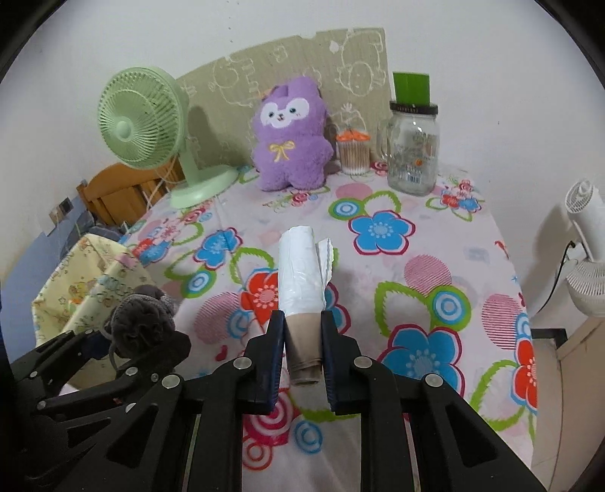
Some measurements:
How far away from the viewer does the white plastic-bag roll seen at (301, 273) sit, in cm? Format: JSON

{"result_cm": 13.4}

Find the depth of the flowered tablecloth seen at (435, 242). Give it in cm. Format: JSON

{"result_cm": 24.4}

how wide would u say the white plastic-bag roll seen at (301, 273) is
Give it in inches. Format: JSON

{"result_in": 1.0}

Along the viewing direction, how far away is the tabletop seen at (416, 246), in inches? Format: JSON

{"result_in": 9.7}

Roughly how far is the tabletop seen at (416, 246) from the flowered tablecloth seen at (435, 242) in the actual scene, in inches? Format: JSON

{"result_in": 1.1}

